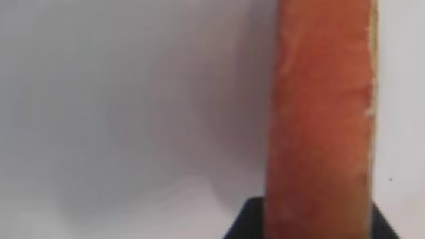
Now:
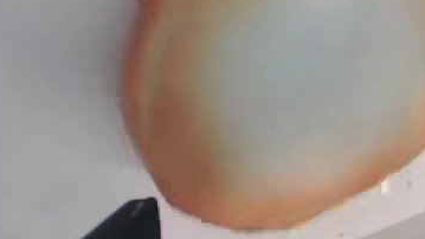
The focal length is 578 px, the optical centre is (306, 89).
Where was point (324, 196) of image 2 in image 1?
out of view
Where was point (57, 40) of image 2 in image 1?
out of view
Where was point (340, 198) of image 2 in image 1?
out of view
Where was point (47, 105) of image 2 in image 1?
out of view
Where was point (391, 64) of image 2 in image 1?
hidden
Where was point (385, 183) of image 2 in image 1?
out of view
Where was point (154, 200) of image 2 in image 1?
on the gripper
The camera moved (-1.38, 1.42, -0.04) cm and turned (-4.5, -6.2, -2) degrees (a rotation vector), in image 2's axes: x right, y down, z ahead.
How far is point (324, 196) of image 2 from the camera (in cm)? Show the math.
Same point in image 1: out of view, so can't triangulate
Depth by eye ≈ 16.5 cm
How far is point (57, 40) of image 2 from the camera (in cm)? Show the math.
Same point in image 1: out of view, so can't triangulate
Depth by eye ≈ 13.4 cm
